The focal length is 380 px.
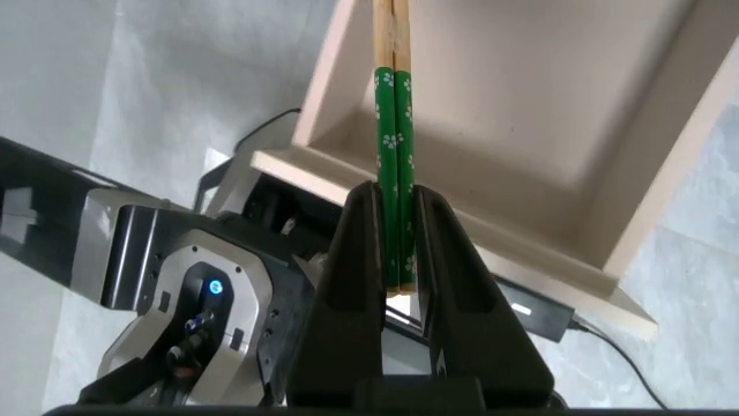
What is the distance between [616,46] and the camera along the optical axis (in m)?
0.443

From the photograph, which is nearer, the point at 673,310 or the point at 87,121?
the point at 673,310

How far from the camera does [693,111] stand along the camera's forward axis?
0.320 m

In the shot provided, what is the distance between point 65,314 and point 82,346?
0.421 ft

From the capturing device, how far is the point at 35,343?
1.312 m

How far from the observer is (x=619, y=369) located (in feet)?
2.665

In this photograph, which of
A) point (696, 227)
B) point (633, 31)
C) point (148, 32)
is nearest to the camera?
point (633, 31)

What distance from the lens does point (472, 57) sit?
0.487 metres

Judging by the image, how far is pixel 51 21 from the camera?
35.83 inches

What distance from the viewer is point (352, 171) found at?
1.346ft

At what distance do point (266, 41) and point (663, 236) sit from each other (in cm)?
97.4

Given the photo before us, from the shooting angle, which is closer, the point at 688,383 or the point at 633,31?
the point at 633,31

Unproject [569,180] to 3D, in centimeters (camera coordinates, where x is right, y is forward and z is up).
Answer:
(25.7, 48.5, 3.2)

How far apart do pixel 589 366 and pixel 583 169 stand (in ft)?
1.914

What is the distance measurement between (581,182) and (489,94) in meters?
0.162

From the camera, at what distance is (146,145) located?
3.636 ft

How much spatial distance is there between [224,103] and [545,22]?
0.790 m

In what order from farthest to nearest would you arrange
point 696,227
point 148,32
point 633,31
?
point 148,32
point 696,227
point 633,31

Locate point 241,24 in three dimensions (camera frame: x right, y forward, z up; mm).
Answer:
(-314, 934, 448)

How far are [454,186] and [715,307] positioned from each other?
64.5 centimetres

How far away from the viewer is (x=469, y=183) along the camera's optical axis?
20.50 inches

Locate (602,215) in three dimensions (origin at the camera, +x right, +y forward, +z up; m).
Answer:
(0.260, 0.421, -0.011)
